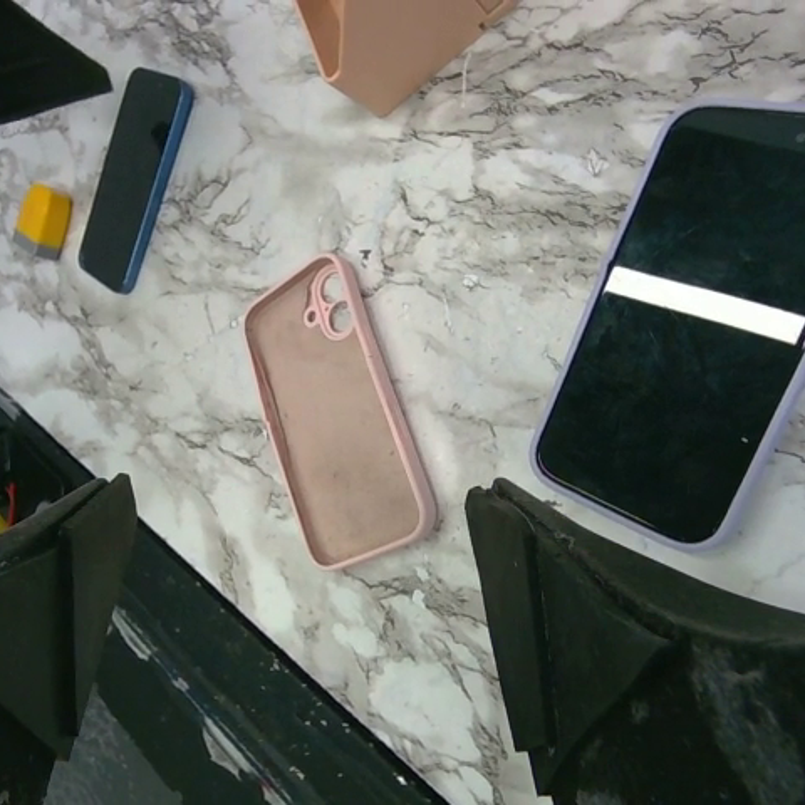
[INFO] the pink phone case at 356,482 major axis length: 0.153 metres
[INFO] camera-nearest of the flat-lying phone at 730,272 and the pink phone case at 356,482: the flat-lying phone
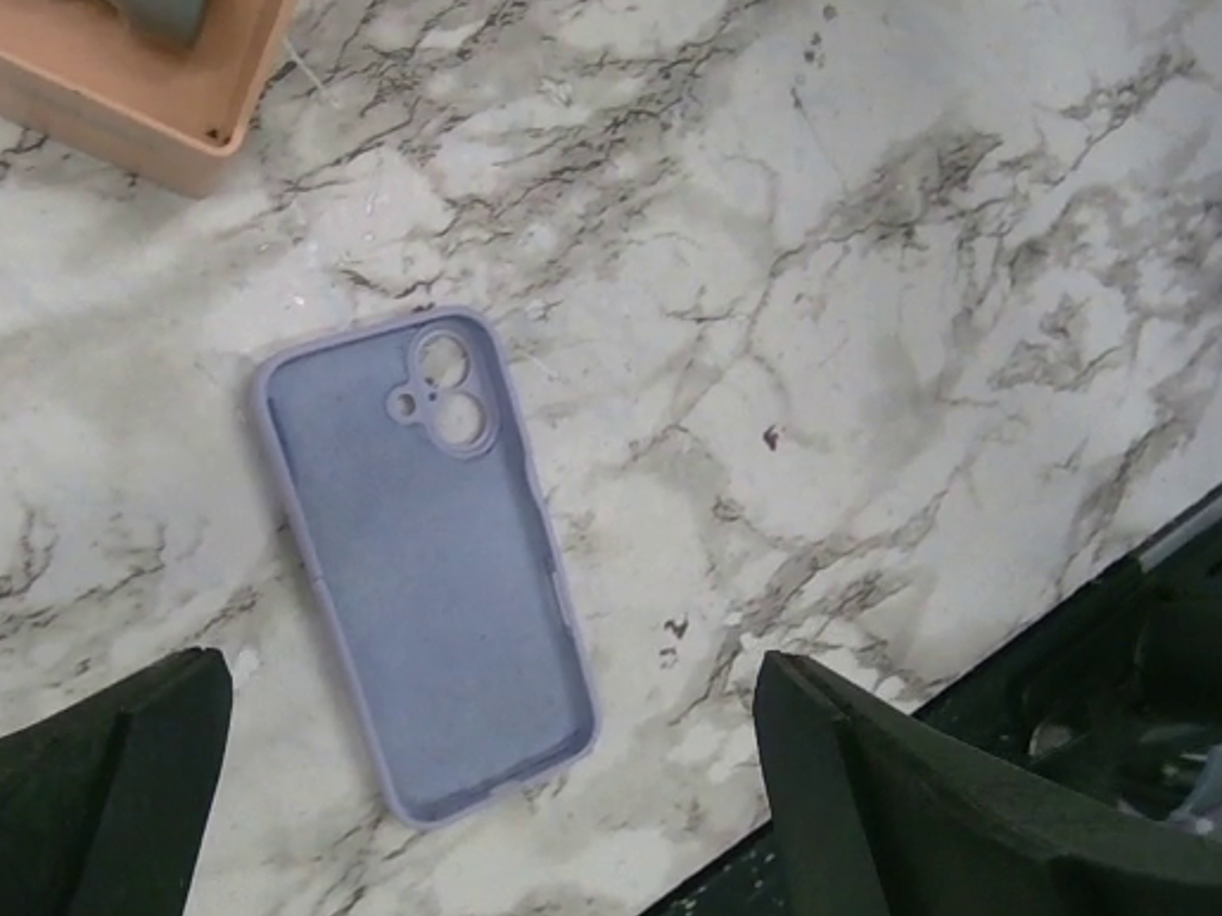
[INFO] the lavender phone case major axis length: 0.154 metres
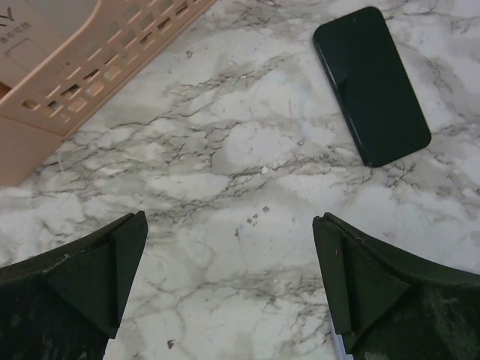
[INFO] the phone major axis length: 0.147 metres
